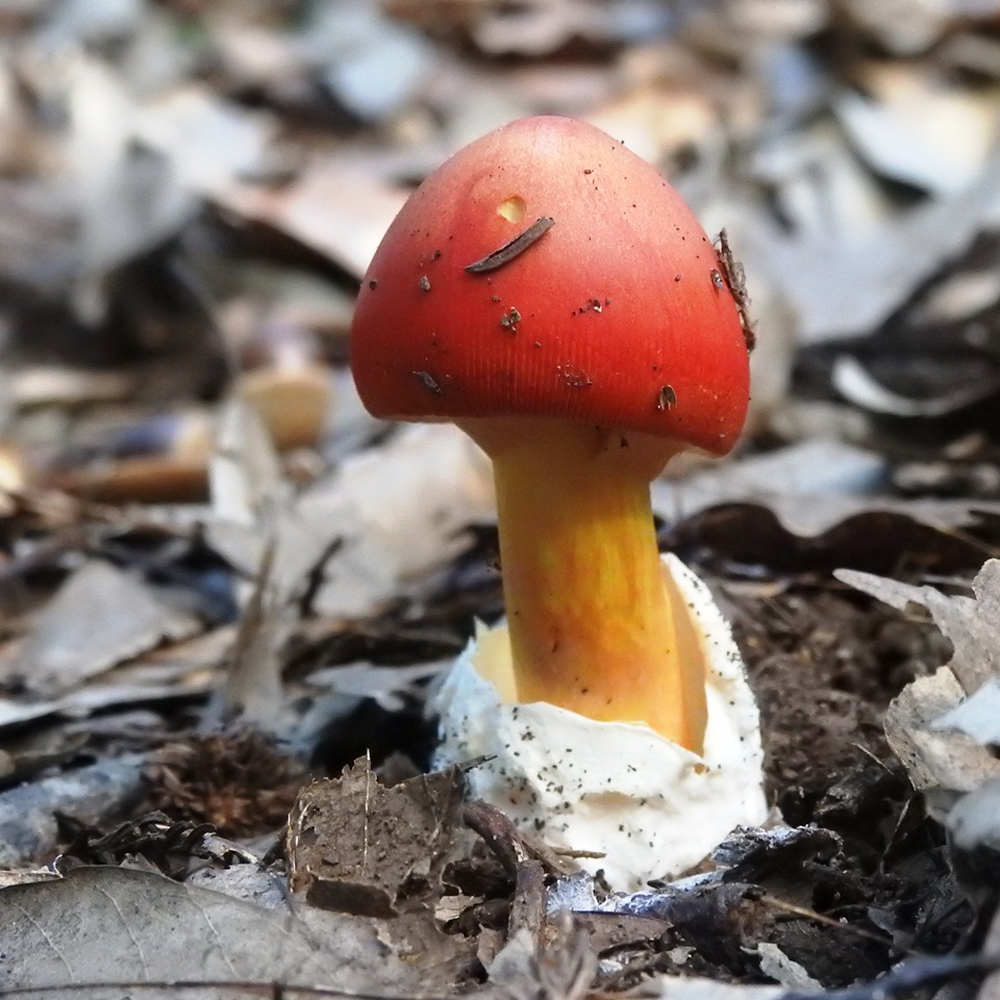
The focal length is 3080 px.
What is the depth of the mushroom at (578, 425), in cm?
42.0
